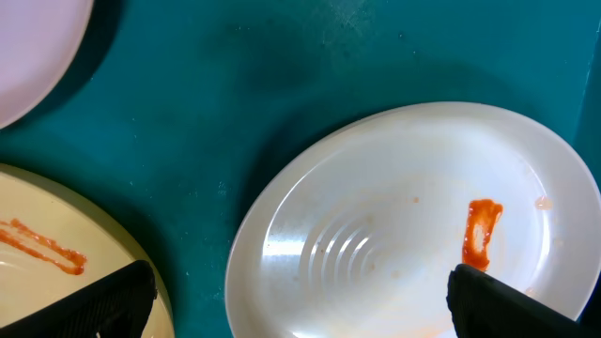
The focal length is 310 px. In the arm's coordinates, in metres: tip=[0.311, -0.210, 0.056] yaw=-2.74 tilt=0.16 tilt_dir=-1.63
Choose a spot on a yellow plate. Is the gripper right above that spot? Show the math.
Yellow plate: at (38, 202)
Spot straight below the gripper: (292, 206)
Offset right in the picture: about -0.117 m
Offset up in the picture: about 0.004 m
Picture right, in the arm's axes = (cos(yaw), sin(yaw)) = (cos(-2.74), sin(-2.74)) = (-0.920, -0.391)
Picture up, in the arm's axes = (-sin(yaw), cos(yaw)) = (0.391, -0.920)
Move = offset right * picture right + offset up * picture up = -0.117 * (-0.920, -0.391) + 0.004 * (0.391, -0.920) = (0.109, 0.042) m
New position = tip + move = (0.311, -0.210) + (0.109, 0.042) = (0.420, -0.168) m
Distance to move = sqrt(0.109^2 + 0.042^2) = 0.117 m
Lined up (within 0.02 m)? 0.117 >= 0.02, so no
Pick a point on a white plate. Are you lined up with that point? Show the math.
White plate: at (345, 256)
Spot straight below the gripper: (292, 206)
Offset right in the picture: about 0.028 m
Offset up in the picture: about -0.031 m
Picture right, in the arm's axes = (cos(yaw), sin(yaw)) = (cos(-2.74), sin(-2.74)) = (-0.920, -0.391)
Picture up, in the arm's axes = (-sin(yaw), cos(yaw)) = (0.391, -0.920)
Move = offset right * picture right + offset up * picture up = 0.028 * (-0.920, -0.391) + (-0.031) * (0.391, -0.920) = (-0.038, 0.018) m
New position = tip + move = (0.311, -0.210) + (-0.038, 0.018) = (0.273, -0.192) m
Distance to move = sqrt((-0.038)^2 + 0.018^2) = 0.042 m
Lined up (within 0.02 m)? 0.042 >= 0.02, so no
